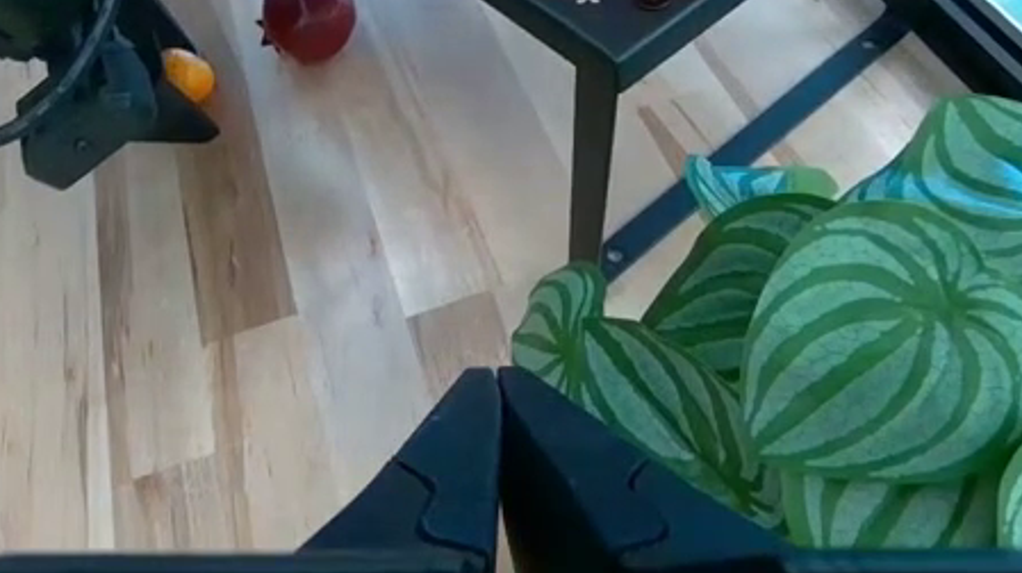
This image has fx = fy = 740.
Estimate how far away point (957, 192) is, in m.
0.16
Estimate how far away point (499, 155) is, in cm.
35.3
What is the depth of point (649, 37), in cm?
19.2
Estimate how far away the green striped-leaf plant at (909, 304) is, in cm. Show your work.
Actual size ≈ 5.7 cm
Edge pixels: (895, 483), (918, 204)
Size in the image = sqrt((918 - 895)^2 + (483 - 204)^2) = 280 px
Distance from the camera = focal length * actual size / size in the image = 740 * 5.7 / 280 = 15.1 cm
